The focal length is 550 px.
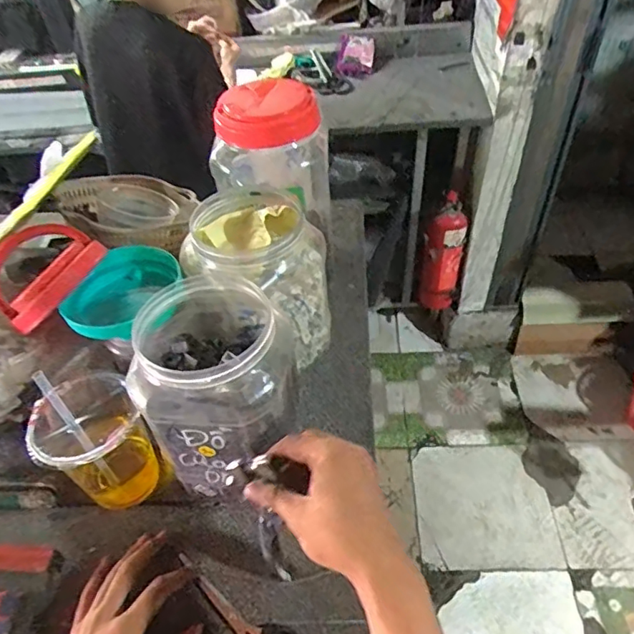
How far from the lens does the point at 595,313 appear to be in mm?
1958

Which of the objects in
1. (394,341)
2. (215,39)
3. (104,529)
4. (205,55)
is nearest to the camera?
(104,529)

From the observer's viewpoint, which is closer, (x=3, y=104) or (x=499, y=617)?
(x=3, y=104)

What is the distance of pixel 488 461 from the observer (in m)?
1.799

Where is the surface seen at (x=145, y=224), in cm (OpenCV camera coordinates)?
(-22.6, -12.2, 72.6)

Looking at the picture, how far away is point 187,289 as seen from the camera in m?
0.565

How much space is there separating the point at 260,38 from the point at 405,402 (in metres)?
1.365

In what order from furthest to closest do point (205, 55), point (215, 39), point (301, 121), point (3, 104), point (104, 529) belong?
point (205, 55)
point (215, 39)
point (3, 104)
point (301, 121)
point (104, 529)

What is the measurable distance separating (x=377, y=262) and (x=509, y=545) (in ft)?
3.288

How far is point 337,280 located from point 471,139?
955mm

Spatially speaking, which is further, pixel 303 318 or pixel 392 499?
pixel 392 499

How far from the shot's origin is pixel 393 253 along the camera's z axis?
1981mm

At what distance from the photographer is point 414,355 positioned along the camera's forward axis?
2121 mm

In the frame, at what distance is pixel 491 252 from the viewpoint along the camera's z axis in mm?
1812

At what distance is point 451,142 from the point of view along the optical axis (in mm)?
1659

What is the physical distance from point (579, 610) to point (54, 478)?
1.461 meters

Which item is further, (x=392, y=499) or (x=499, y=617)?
(x=392, y=499)

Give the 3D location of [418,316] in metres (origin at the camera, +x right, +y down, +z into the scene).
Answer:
(0.399, -0.001, 2.169)

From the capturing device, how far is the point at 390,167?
1.880 m

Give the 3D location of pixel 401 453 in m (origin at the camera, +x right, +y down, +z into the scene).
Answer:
(0.283, 0.459, 1.854)

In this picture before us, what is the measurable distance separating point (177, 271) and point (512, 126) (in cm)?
117.1

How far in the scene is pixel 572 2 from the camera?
4.111ft

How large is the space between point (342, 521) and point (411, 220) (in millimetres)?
1590
